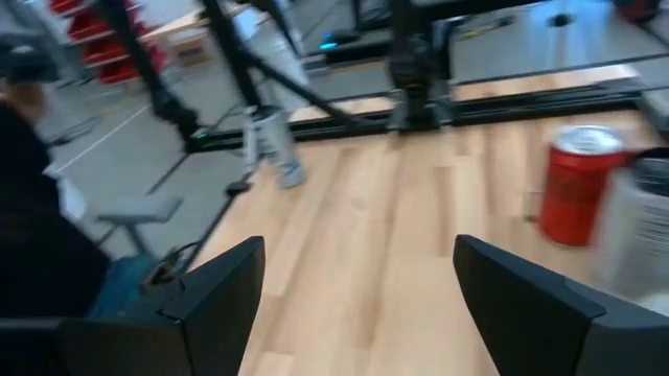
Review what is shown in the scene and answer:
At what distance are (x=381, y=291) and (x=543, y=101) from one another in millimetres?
512

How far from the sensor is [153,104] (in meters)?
0.85

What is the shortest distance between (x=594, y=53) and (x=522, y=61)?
47.6cm

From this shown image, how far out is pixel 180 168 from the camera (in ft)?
9.13

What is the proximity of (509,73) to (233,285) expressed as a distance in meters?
3.05

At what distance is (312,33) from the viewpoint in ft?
13.52

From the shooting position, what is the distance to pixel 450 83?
78.4cm

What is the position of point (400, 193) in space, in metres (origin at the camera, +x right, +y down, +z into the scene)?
(0.117, 0.006, 0.580)

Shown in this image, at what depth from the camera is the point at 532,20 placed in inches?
132.99

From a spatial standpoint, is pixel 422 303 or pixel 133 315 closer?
pixel 133 315

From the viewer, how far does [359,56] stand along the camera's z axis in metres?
1.12

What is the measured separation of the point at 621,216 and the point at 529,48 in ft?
10.73

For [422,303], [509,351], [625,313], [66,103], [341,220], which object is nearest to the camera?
[625,313]

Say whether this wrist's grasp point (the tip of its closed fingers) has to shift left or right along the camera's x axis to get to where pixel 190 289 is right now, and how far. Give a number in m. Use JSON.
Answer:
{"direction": "left", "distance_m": 0.040}

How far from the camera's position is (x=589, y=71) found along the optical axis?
0.72m

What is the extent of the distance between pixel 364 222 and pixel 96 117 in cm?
536.0

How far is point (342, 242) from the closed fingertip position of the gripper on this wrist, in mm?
423

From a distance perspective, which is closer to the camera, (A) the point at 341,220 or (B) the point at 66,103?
(A) the point at 341,220

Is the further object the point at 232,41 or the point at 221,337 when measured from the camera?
the point at 232,41

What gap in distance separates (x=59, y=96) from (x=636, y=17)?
756.1 cm

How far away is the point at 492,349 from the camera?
3.44 inches

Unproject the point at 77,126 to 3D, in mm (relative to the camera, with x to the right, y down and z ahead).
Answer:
(-3364, -835, 4463)

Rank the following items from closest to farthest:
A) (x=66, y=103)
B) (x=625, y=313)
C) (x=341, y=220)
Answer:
1. (x=625, y=313)
2. (x=341, y=220)
3. (x=66, y=103)

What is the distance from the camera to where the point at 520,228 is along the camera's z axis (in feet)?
1.52

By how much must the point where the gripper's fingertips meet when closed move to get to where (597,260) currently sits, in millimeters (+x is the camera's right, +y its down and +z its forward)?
(208, 40, 169)

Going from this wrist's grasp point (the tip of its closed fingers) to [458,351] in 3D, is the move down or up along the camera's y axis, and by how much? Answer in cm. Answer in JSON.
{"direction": "down", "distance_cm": 15.4}

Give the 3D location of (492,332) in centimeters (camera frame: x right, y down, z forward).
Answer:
(4.1, 3.7, 8.7)
